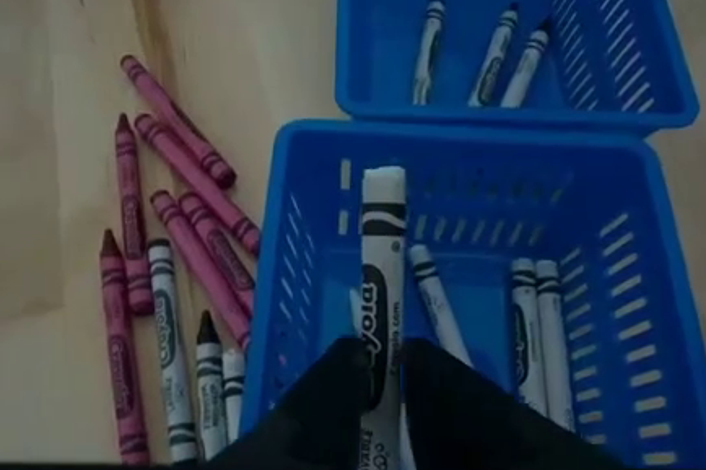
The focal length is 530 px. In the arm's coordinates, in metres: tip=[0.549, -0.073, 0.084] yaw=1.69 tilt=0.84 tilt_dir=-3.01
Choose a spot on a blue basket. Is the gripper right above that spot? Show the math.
Blue basket: pixel (612, 85)
Where the gripper would land: (387, 363)
Gap right in the picture ≈ 0.093 m
Gap up in the picture ≈ 0.121 m
Picture right, in the arm's axes = (cos(yaw), sin(yaw)) = (cos(1.69), sin(1.69)) = (-0.119, 0.993)
Picture up, in the arm's axes = (-sin(yaw), cos(yaw)) = (-0.993, -0.119)
Move = gap right × picture right + gap up × picture up = 0.093 × (-0.119, 0.993) + 0.121 × (-0.993, -0.119) = (-0.131, 0.078) m
Goal = tip + move = (0.549, -0.073) + (-0.131, 0.078) = (0.418, 0.005) m
Length of the move = √((-0.131)² + 0.078²) = 0.152 m
Lined up (within 0.02 m)? 0.152 ≥ 0.02, so no
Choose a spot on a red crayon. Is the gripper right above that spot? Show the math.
Red crayon: pixel (239, 225)
Where the gripper would land: (387, 363)
Gap right in the picture ≈ -0.049 m
Gap up in the picture ≈ 0.076 m
Picture right, in the arm's axes = (cos(yaw), sin(yaw)) = (cos(1.69), sin(1.69)) = (-0.119, 0.993)
Picture up, in the arm's axes = (-sin(yaw), cos(yaw)) = (-0.993, -0.119)
Move = gap right × picture right + gap up × picture up = -0.049 × (-0.119, 0.993) + 0.076 × (-0.993, -0.119) = (-0.070, -0.058) m
Goal = tip + move = (0.549, -0.073) + (-0.070, -0.058) = (0.479, -0.131) m
Length of the move = √((-0.070)² + (-0.058)²) = 0.091 m
Lined up (within 0.02 m)? 0.091 ≥ 0.02, so no
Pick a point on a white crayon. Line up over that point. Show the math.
White crayon: pixel (550, 301)
Where the gripper would land: (387, 363)
Gap right in the picture ≈ 0.063 m
Gap up in the picture ≈ 0.044 m
Picture right, in the arm's axes = (cos(yaw), sin(yaw)) = (cos(1.69), sin(1.69)) = (-0.119, 0.993)
Picture up, in the arm's axes = (-sin(yaw), cos(yaw)) = (-0.993, -0.119)
Move = gap right × picture right + gap up × picture up = 0.063 × (-0.119, 0.993) + 0.044 × (-0.993, -0.119) = (-0.051, 0.057) m
Goal = tip + move = (0.549, -0.073) + (-0.051, 0.057) = (0.498, -0.016) m
Length of the move = √((-0.051)² + 0.057²) = 0.076 m
Lined up already (within 0.02 m)? 0.076 ≥ 0.02, so no
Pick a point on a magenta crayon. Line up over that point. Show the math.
Magenta crayon: pixel (210, 160)
Where the gripper would land: (387, 363)
Gap right in the picture ≈ -0.063 m
Gap up in the picture ≈ 0.105 m
Picture right, in the arm's axes = (cos(yaw), sin(yaw)) = (cos(1.69), sin(1.69)) = (-0.119, 0.993)
Picture up, in the arm's axes = (-sin(yaw), cos(yaw)) = (-0.993, -0.119)
Move = gap right × picture right + gap up × picture up = -0.063 × (-0.119, 0.993) + 0.105 × (-0.993, -0.119) = (-0.097, -0.075) m
Goal = tip + move = (0.549, -0.073) + (-0.097, -0.075) = (0.452, -0.148) m
Length of the move = √((-0.097)² + (-0.075)²) = 0.123 m
Lined up already (within 0.02 m)? 0.123 ≥ 0.02, so no
